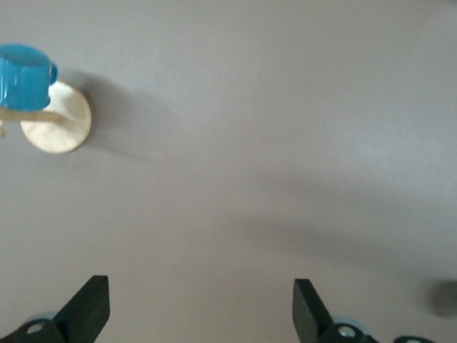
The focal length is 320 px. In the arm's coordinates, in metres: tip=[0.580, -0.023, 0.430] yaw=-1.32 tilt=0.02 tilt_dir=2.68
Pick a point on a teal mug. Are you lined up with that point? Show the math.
Teal mug: pixel (23, 78)
Spot straight below the gripper: (219, 186)
Gap right in the image: about -0.263 m
Gap up in the image: about 0.176 m
Image right, in the arm's axes = (cos(yaw), sin(yaw)) = (cos(-1.32), sin(-1.32)) = (0.248, -0.969)
Image up, in the arm's axes = (-sin(yaw), cos(yaw)) = (0.969, 0.248)
Move = gap right * image right + gap up * image up = -0.263 * (0.248, -0.969) + 0.176 * (0.969, 0.248) = (0.105, 0.298) m
Target = tip + move = (0.580, -0.023) + (0.105, 0.298) = (0.685, 0.275) m
Length of the move = sqrt(0.105^2 + 0.298^2) = 0.316 m
Lined up (within 0.02 m)? 0.316 >= 0.02, so no
